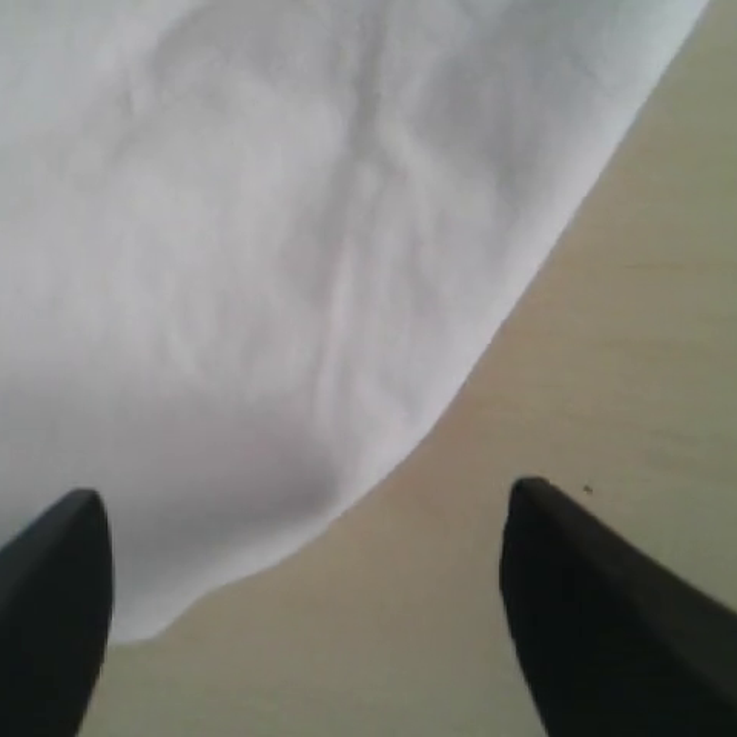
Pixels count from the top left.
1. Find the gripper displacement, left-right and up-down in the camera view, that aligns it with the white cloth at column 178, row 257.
3 cm to the left, 3 cm up
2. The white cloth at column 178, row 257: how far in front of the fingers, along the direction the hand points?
7 cm
